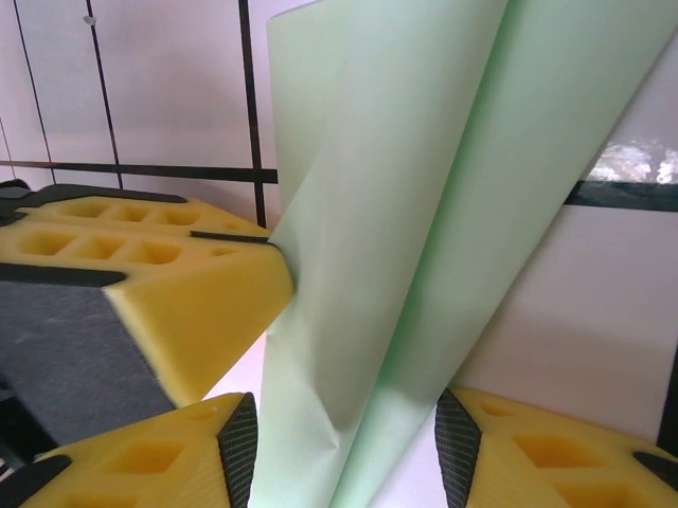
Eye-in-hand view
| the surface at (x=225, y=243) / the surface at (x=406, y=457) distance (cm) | 7.0 |
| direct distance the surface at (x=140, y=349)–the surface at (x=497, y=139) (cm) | 7.7 |
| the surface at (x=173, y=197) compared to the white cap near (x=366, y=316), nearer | not found |
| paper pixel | (x=424, y=160) |
